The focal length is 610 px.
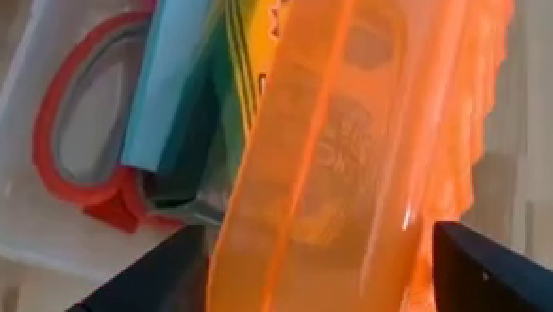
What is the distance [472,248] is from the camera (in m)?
0.093

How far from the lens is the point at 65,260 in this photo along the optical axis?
0.221m

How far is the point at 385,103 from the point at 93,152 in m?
0.154

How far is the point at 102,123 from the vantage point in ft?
0.748

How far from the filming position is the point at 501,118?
0.964ft

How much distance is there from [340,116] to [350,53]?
0.036 feet

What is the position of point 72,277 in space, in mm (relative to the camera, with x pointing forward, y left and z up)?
(221, 74, -44)

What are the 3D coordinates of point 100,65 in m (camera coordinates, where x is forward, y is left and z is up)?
(0.229, 0.066, 0.034)

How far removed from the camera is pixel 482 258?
89 millimetres

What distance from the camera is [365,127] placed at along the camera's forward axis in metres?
0.098

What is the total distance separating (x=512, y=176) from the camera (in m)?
0.294

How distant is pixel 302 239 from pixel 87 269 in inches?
5.93

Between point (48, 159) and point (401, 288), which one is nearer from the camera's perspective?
point (401, 288)

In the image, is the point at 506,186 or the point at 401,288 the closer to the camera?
the point at 401,288

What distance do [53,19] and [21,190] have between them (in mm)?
64

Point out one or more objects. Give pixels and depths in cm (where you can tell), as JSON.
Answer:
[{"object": "blue notepad", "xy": [168, 57]}, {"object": "clear plastic box", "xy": [40, 180]}, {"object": "crayon box", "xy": [250, 27]}, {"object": "red-handled scissors", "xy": [80, 112], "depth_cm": 22.6}, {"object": "orange lid", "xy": [382, 67], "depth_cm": 10.0}]

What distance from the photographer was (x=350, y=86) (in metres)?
0.099
